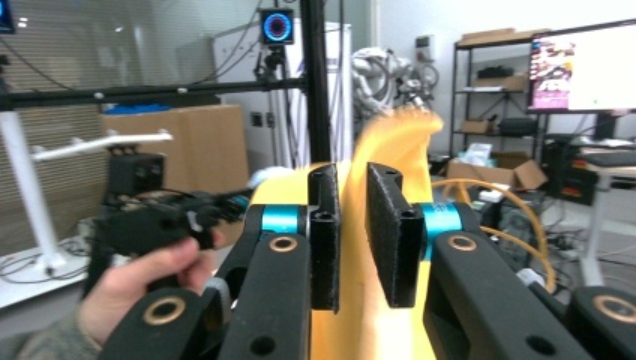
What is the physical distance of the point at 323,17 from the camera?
53.54 inches

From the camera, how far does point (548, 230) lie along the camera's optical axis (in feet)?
6.609

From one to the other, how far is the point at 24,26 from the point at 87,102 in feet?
5.034

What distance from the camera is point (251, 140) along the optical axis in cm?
234.2

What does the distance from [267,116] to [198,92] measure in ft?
3.366

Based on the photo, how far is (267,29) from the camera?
1.179 metres

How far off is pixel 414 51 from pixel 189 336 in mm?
3660

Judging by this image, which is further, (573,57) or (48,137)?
(48,137)

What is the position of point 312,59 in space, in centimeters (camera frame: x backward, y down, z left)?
(-137.9, -50.9, 2.4)

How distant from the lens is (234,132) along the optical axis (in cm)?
191.5

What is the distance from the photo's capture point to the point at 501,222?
1.664m

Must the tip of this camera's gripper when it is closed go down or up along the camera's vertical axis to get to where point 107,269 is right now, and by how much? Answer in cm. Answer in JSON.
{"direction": "down", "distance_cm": 5.9}

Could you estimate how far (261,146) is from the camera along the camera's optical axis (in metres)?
2.270

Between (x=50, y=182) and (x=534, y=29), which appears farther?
(x=534, y=29)

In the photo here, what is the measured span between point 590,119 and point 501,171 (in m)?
0.881

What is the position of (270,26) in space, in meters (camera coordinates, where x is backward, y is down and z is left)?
(-1.179, -0.556, 0.173)

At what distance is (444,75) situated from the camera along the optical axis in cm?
314.1

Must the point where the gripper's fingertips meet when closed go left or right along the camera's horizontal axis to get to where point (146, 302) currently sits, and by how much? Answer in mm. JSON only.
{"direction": "left", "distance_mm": 37}

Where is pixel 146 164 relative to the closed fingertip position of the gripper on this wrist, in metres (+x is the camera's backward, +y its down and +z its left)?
(-0.150, -0.019, 0.148)

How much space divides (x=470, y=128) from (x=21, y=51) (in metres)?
3.304

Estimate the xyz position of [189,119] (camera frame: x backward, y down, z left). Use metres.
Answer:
(-1.730, -0.320, 0.684)

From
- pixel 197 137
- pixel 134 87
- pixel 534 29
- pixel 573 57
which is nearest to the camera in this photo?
pixel 134 87

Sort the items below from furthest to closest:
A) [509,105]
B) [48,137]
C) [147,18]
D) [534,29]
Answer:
[509,105]
[534,29]
[147,18]
[48,137]

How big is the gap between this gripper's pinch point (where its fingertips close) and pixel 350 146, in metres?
2.423

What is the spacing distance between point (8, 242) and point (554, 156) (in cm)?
362.9

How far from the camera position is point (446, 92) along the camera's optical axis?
316.6cm

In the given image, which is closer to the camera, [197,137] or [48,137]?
[197,137]
